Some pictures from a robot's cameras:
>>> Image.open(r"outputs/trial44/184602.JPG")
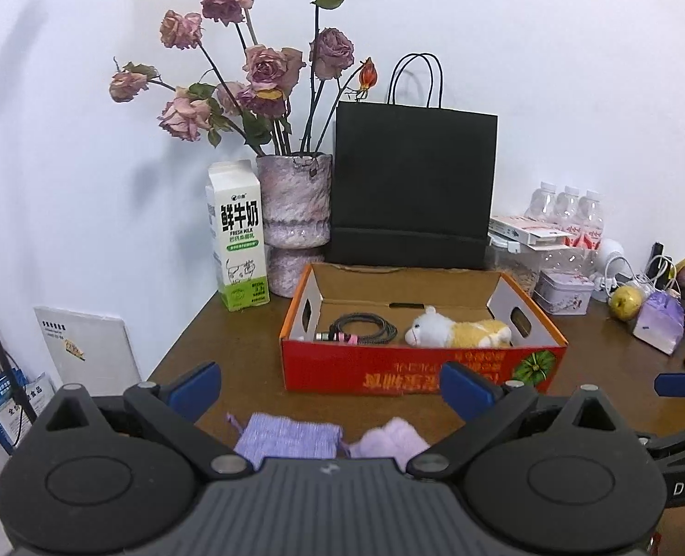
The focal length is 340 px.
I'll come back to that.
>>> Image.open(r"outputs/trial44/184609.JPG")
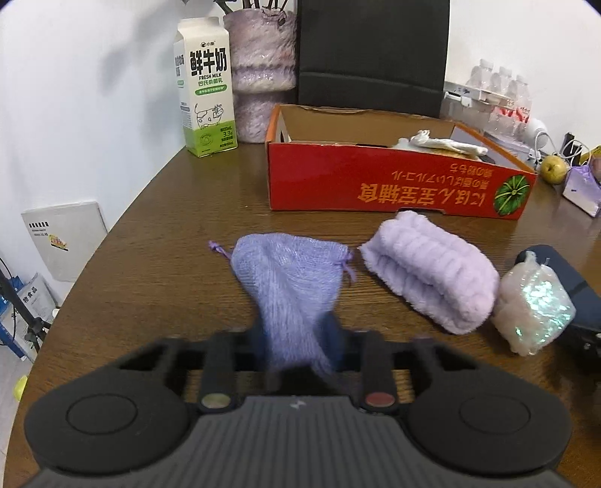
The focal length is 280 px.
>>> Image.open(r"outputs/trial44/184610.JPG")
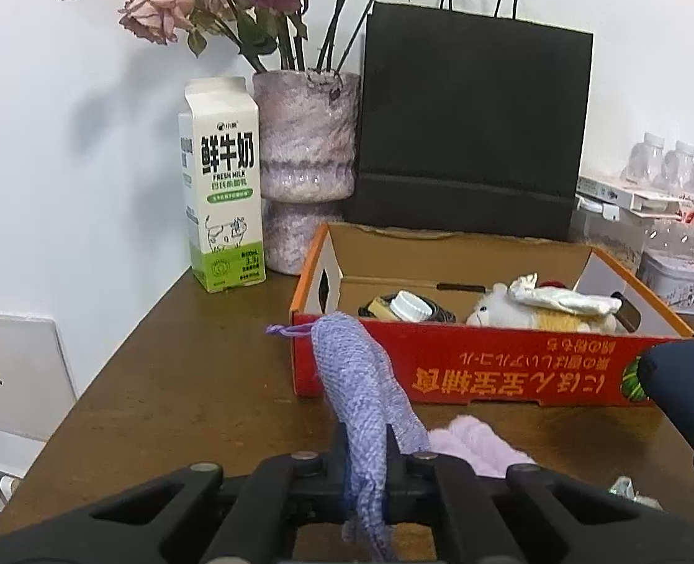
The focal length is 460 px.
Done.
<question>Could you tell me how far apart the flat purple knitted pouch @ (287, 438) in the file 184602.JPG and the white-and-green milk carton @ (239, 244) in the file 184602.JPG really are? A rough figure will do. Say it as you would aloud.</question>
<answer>thirty centimetres</answer>
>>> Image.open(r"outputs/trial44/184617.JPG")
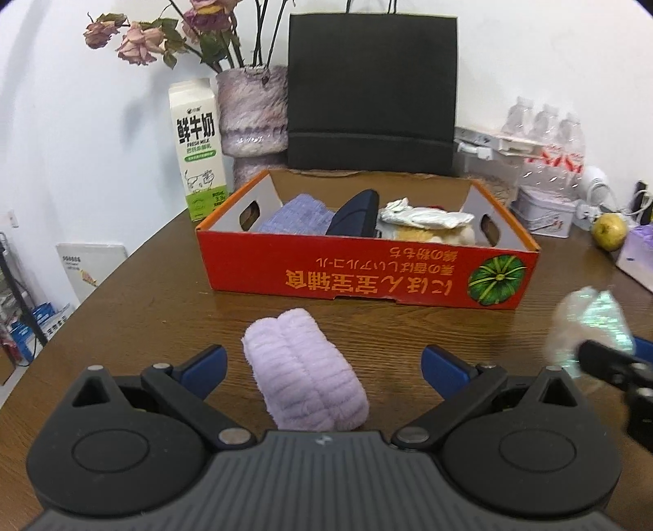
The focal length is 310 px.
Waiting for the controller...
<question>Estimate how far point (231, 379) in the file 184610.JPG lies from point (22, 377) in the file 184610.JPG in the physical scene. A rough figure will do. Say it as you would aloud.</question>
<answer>seventy-four centimetres</answer>
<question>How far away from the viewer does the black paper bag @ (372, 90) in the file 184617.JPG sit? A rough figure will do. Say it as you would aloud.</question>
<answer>thirty-eight centimetres</answer>
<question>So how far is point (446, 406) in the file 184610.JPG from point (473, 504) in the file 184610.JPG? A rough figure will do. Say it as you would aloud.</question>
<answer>twenty-six centimetres</answer>
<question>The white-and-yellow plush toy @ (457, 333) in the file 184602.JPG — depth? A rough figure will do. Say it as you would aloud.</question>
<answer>thirty-eight centimetres</answer>
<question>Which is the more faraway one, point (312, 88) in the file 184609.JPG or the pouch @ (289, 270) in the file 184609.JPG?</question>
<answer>point (312, 88) in the file 184609.JPG</answer>
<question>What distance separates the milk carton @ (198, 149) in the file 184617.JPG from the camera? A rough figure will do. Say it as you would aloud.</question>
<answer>forty-one centimetres</answer>
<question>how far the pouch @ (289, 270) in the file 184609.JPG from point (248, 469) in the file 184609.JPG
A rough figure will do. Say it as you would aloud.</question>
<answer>fifteen centimetres</answer>
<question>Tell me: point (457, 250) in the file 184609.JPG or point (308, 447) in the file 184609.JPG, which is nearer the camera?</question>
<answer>point (308, 447) in the file 184609.JPG</answer>
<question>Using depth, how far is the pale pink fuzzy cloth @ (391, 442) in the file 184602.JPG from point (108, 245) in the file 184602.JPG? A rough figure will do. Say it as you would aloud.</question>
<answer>seventy-seven centimetres</answer>
